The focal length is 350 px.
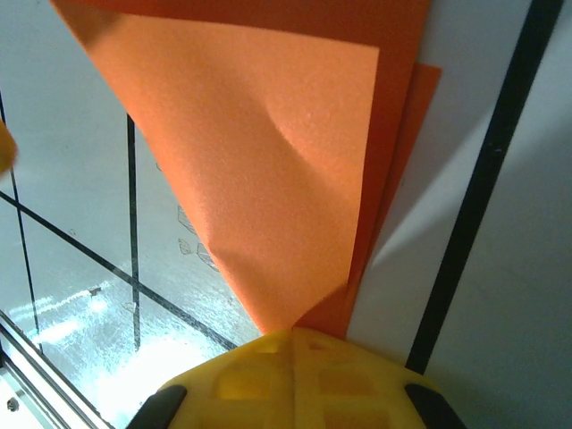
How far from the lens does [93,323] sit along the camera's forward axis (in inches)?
6.49

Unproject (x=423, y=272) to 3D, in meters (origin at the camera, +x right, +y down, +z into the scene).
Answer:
(0.028, 0.011, 0.071)

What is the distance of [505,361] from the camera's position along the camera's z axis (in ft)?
0.216

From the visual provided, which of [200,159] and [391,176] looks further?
[200,159]

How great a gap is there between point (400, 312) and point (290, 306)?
0.028m

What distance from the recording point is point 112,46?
0.102 meters

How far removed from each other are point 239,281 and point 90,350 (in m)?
0.124

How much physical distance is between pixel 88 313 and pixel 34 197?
6.1 cm

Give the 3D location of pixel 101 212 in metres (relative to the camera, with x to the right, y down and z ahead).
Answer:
(-0.071, -0.002, 0.135)

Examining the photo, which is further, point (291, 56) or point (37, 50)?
point (37, 50)

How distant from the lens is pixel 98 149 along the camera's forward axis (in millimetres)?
126

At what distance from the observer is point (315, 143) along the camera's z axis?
0.246 ft

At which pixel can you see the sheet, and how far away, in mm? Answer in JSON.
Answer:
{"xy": [268, 161], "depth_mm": 83}

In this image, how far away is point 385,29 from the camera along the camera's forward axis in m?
0.062

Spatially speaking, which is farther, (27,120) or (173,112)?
(27,120)

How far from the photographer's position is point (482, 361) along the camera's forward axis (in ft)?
0.224

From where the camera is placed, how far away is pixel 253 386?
72 millimetres

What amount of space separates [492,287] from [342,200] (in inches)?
1.27
